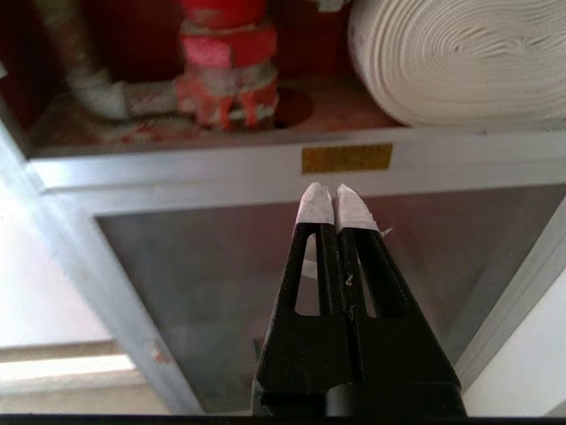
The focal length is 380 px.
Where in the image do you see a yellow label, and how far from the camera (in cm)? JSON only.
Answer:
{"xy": [346, 157], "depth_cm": 38.6}

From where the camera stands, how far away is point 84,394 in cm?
118.1

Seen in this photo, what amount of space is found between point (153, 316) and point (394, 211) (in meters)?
0.391

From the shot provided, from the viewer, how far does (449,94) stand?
37.7 cm

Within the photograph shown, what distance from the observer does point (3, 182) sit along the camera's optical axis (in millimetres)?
393

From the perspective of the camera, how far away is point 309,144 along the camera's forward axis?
375mm

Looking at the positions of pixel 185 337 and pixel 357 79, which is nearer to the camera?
pixel 357 79

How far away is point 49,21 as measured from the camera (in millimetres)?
357

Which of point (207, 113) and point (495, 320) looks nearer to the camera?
point (207, 113)

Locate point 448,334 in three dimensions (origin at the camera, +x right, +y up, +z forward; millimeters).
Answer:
(309, -227, 697)

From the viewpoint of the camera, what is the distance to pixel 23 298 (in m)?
0.913

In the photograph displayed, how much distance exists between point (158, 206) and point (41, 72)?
0.197 metres

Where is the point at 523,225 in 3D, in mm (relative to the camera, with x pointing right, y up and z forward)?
(311, -16, 479)

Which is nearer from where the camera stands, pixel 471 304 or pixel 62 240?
pixel 62 240

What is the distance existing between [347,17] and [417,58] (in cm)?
12.1

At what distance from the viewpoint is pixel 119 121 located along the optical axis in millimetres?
430

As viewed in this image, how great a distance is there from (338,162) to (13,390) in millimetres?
1294

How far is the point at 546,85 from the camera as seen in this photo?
1.236 ft
